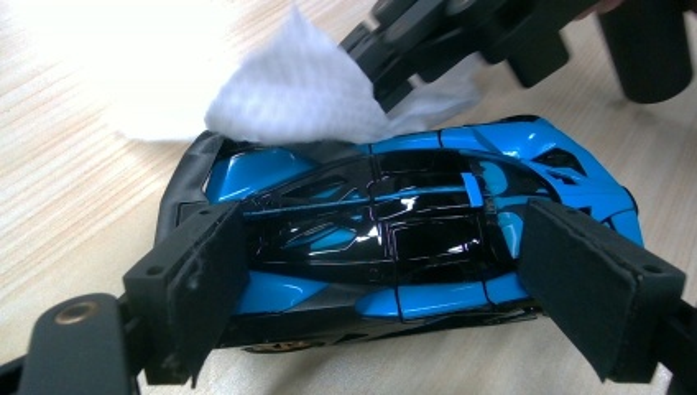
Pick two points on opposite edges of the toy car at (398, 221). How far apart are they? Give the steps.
Physical size ~ 6.3 cm
Opposite edges: (394, 139), (404, 333)
Apparent size = sqrt((404 - 394)**2 + (333 - 139)**2) = 194 px
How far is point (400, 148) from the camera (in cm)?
12.0
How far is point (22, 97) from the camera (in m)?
0.173
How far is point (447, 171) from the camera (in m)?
0.108
